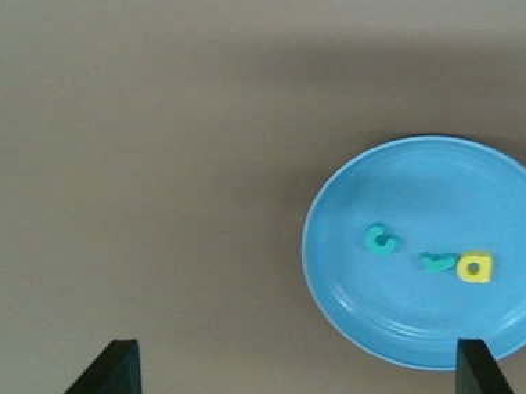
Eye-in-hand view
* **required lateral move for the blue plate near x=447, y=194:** right
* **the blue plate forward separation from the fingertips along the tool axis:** 10 inches
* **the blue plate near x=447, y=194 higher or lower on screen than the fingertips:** higher
